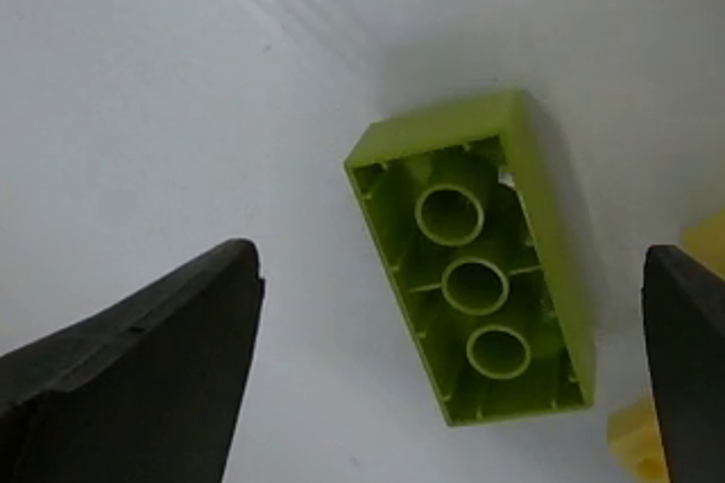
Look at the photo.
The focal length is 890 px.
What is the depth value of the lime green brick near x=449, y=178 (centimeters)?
16.2
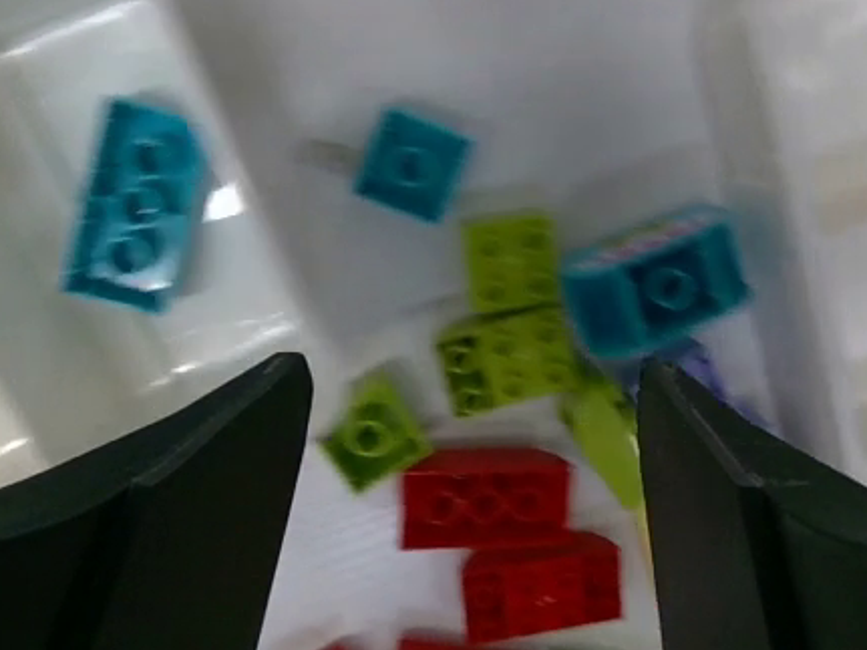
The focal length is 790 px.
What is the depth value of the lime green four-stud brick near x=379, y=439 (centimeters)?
28.0
